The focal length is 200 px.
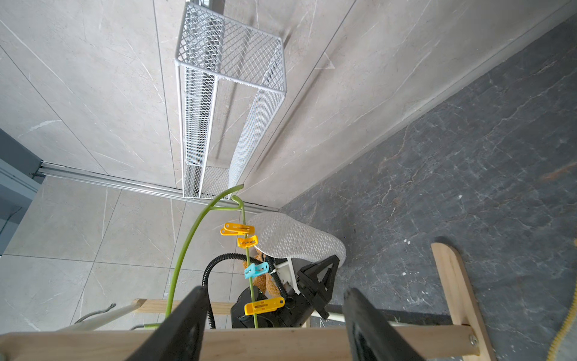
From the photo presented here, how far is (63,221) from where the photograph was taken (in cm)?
73.0

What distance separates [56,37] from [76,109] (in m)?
0.195

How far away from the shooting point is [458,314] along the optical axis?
0.269 m

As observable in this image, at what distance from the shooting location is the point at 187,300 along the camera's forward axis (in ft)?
0.267

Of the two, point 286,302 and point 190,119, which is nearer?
point 286,302

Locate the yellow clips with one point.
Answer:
(246,242)

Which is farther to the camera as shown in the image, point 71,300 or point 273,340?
point 71,300

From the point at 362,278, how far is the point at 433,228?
0.592 ft

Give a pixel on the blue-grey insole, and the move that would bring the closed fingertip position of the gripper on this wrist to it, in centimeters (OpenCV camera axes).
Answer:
(290,237), offset (2.3, 5.2, 29.6)

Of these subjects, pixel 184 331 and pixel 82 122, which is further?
pixel 82 122

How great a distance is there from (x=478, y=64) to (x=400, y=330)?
0.378 meters

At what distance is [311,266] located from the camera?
0.412 meters

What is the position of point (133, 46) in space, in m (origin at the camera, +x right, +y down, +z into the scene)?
(-0.238, -0.208, 0.335)

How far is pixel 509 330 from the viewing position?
0.234 metres

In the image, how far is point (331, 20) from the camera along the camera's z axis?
28.9cm

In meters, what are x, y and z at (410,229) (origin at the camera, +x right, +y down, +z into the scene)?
(0.240, 0.081, 0.364)

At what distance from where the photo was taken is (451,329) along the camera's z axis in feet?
0.797

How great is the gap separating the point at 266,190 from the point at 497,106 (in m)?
0.667

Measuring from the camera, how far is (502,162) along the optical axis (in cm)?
26.6
